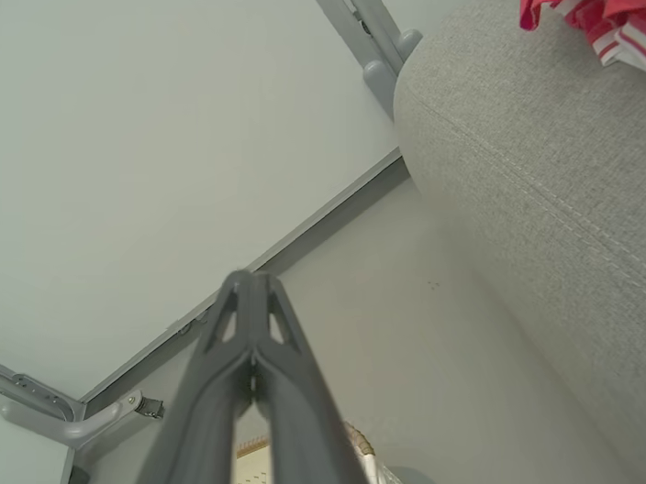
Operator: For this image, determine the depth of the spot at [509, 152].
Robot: About 305 millimeters
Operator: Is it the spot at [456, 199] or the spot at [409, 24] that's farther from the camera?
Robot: The spot at [409, 24]
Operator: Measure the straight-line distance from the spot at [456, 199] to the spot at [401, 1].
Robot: About 471 millimeters
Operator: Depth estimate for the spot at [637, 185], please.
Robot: About 231 millimeters
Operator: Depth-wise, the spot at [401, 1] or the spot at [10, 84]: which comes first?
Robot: The spot at [10, 84]
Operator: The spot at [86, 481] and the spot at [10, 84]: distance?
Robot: About 811 millimeters
